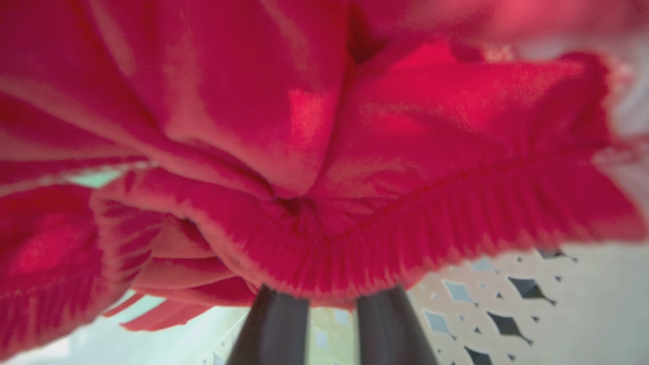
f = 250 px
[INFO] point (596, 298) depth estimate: 65 mm
